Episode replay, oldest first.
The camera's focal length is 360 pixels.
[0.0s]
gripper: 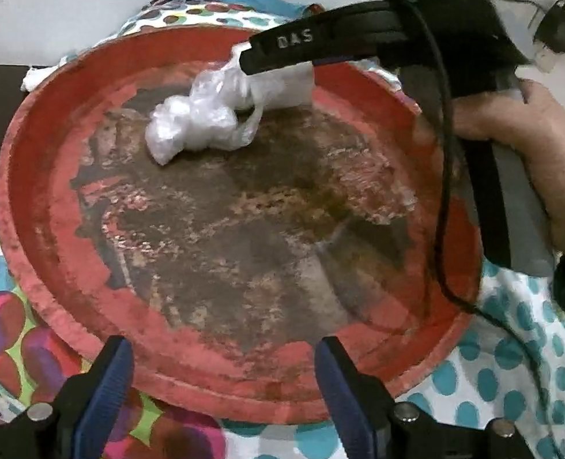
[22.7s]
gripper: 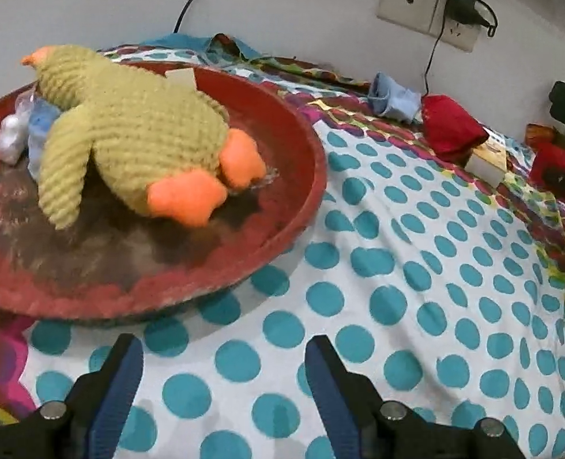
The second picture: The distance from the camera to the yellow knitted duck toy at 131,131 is 7.6 in.
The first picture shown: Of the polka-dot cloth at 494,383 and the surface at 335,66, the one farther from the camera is the surface at 335,66.
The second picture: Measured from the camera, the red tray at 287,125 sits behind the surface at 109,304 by 6.9 in.
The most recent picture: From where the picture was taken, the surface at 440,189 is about 13.9 in away.
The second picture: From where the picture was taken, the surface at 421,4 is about 16.8 in away.
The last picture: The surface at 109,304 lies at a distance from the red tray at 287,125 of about 9.2 in.
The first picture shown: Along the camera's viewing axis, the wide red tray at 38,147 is 7.4 in out.
